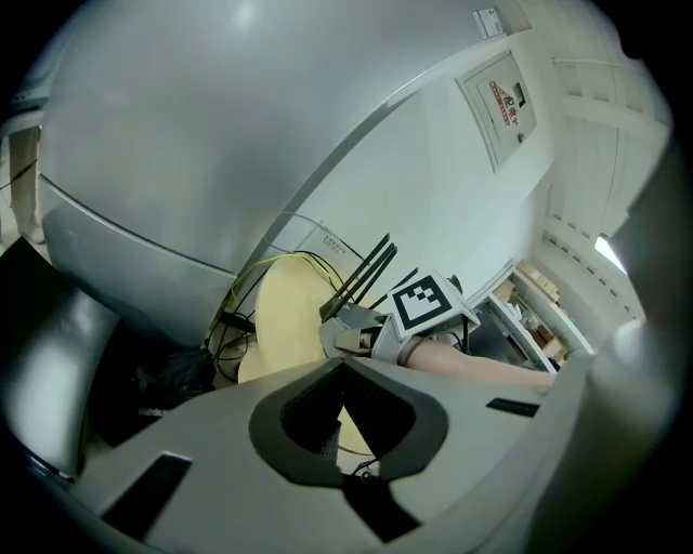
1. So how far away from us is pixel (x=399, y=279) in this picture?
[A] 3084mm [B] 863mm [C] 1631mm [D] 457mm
B
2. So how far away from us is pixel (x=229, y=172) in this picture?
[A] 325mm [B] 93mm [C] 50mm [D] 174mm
D
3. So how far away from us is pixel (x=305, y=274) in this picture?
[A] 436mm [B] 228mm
A
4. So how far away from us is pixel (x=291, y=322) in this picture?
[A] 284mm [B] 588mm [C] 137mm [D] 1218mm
A
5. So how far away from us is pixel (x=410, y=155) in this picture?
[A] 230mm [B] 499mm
B
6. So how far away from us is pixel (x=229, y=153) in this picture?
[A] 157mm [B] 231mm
A
